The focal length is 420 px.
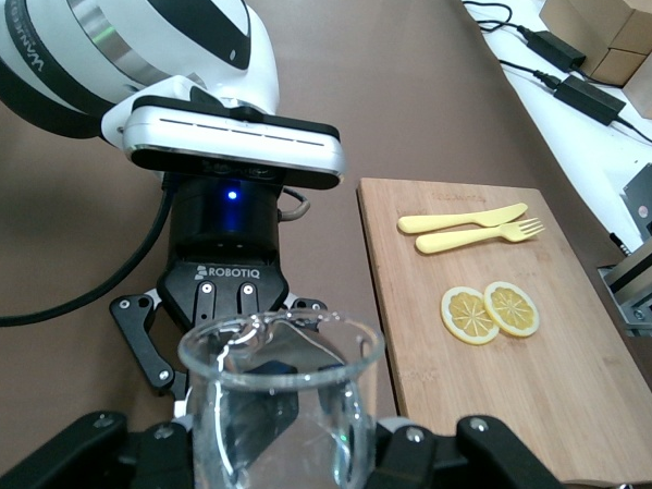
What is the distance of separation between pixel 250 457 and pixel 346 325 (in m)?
0.071

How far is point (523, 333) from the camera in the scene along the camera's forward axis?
388 mm

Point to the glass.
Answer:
(281, 415)

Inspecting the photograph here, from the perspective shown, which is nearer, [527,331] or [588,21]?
[527,331]

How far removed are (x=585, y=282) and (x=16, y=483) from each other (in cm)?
49.7

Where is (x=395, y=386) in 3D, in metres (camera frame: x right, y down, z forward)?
(0.059, 0.120, 0.356)

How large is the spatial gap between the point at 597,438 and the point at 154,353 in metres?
0.354

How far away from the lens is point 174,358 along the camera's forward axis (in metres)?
0.341

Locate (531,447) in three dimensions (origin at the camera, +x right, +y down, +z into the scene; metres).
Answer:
(0.163, 0.161, 0.331)

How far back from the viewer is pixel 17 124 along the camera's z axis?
47.9 cm

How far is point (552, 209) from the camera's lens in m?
0.537

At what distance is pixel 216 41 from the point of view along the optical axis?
0.236m

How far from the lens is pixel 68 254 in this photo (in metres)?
0.388

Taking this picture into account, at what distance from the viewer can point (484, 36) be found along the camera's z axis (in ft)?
2.782

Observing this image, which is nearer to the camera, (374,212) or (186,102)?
(186,102)

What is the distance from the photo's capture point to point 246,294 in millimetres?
226

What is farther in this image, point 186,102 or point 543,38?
point 543,38

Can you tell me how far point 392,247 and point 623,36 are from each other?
66.6 centimetres
